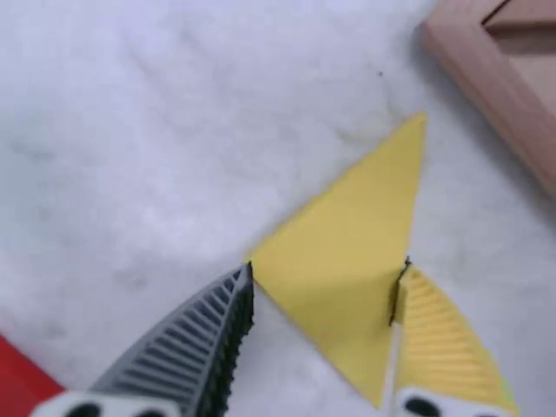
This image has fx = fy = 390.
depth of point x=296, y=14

Around 4.1 inches

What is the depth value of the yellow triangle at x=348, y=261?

Around 4.5 inches

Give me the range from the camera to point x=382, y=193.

Around 4.3 inches

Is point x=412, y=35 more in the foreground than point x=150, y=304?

Yep

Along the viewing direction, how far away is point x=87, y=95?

Around 4.5 inches

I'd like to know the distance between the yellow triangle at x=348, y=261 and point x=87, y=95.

Around 3.6 inches

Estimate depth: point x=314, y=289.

Around 4.7 inches

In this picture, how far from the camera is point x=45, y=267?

Around 5.3 inches

